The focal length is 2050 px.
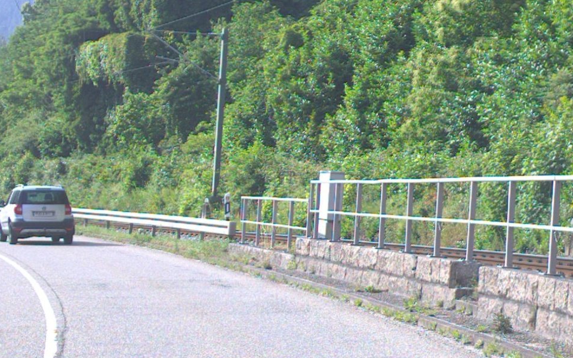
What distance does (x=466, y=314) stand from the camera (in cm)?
2408

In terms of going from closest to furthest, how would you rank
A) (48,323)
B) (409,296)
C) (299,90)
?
(48,323) < (409,296) < (299,90)

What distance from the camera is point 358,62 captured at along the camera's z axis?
7512 centimetres

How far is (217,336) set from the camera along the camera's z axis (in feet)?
72.1

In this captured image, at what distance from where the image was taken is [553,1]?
194 ft

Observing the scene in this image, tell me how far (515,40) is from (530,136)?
10684 mm

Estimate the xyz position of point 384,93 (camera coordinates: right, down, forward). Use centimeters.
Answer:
(341, -293, 7082)

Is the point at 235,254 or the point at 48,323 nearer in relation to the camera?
the point at 48,323

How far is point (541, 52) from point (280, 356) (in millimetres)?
40555

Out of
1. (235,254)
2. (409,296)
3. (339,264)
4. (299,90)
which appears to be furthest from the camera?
(299,90)

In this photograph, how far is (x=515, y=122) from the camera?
60.0m

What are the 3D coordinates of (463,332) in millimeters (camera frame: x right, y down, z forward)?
(1927, 1662, 22197)

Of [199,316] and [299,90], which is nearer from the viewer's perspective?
[199,316]

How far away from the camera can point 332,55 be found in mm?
76826

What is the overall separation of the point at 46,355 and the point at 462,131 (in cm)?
4570

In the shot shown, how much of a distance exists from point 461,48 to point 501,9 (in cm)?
200

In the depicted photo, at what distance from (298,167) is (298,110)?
5.67 m

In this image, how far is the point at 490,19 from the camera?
63996 mm

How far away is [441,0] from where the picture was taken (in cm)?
7129

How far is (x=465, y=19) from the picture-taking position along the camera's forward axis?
65154 millimetres

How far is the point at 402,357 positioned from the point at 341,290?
38.5ft

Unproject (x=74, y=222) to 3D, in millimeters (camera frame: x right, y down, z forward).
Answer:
(-5797, 1188, 56191)
